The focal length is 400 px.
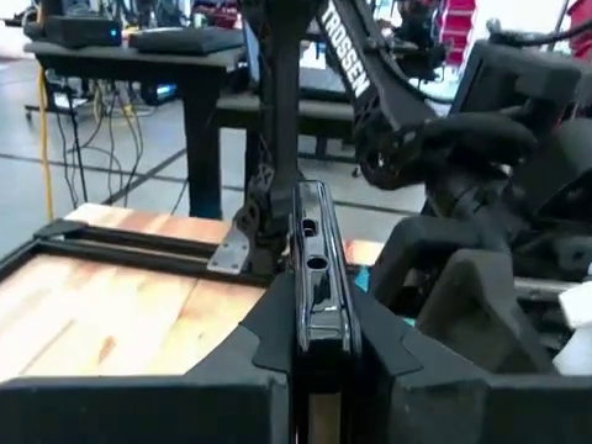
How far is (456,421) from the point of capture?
0.046 metres

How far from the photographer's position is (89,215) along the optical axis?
74.7cm

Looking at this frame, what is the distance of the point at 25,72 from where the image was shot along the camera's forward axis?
5.231 metres

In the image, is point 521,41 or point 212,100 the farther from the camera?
point 212,100

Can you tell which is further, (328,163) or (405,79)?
(328,163)

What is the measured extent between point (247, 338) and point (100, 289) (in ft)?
1.892

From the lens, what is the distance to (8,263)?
57.7cm

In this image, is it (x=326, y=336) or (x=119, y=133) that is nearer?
(x=326, y=336)

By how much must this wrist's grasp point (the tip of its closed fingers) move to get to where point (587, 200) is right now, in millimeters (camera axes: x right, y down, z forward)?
(142, -31, 97)

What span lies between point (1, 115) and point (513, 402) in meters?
4.927

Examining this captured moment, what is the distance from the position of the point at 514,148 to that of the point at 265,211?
32.5cm

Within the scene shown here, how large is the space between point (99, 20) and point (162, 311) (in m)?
0.689

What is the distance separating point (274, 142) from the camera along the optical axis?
50.5 centimetres

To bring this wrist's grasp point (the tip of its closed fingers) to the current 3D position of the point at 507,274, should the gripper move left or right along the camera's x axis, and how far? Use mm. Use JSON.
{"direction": "right", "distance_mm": 92}

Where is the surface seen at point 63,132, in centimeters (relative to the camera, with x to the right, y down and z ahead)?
(-207.6, -79.8, 346.7)

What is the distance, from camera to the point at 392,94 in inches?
13.46

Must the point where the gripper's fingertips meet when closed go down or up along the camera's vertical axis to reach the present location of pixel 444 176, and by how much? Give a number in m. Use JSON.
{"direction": "up", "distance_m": 0.052}

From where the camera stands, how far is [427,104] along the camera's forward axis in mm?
356

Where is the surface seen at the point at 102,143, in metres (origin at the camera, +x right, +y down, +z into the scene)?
(-1.683, -0.682, 3.407)

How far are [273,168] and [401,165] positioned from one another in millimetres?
232

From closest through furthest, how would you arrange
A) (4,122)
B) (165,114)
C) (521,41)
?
(521,41) < (4,122) < (165,114)

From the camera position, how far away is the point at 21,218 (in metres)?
2.229

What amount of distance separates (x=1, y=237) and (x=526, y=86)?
2480mm

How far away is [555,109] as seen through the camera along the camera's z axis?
0.790ft

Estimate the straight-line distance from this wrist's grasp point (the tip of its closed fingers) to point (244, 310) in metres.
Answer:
0.463

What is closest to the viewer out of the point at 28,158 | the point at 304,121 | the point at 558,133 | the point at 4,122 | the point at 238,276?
the point at 558,133

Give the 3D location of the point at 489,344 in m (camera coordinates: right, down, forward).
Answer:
(0.087, 0.055, 0.182)
